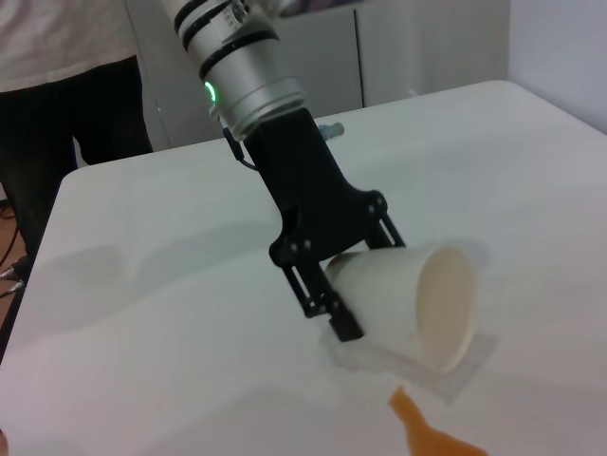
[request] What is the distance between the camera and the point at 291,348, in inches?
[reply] 16
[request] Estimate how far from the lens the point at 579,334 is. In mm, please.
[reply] 399
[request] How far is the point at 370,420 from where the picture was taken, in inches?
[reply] 14
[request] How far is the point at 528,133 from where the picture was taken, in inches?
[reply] 26
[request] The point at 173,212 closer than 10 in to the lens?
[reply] No
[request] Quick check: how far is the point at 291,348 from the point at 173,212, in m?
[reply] 0.25
